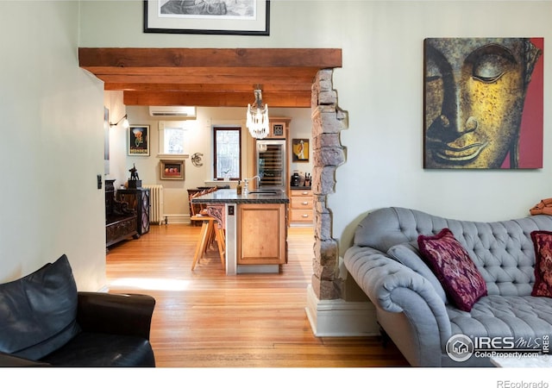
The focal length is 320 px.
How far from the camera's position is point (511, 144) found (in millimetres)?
2436

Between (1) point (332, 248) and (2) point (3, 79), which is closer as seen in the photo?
(2) point (3, 79)

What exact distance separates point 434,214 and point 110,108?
5.85 meters

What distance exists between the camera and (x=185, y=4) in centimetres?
240

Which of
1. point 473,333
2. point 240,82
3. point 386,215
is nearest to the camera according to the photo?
point 473,333

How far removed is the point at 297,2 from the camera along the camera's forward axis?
7.89 feet

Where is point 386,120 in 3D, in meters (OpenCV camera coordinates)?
(0.86, -0.57, 2.45)

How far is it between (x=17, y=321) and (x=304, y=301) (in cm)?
225

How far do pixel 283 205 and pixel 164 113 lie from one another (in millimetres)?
4973

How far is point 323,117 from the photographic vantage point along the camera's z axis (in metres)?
2.41

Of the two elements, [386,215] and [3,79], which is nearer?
[3,79]

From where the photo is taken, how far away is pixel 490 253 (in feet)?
7.08

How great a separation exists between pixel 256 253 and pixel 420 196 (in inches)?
83.7

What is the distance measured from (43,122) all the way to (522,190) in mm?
3507

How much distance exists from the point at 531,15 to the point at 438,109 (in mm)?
1036

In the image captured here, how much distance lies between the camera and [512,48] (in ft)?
7.92

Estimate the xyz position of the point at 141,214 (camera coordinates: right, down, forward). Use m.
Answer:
(-2.62, 0.40, 6.18)

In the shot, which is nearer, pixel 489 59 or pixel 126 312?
pixel 126 312

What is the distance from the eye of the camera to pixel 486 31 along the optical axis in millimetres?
2430

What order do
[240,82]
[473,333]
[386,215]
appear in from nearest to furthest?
[473,333] < [386,215] < [240,82]

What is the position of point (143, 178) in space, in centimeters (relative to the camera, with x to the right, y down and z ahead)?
(-325, -39, 778)

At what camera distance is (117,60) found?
2402mm

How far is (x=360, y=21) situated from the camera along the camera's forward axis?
2.42 m
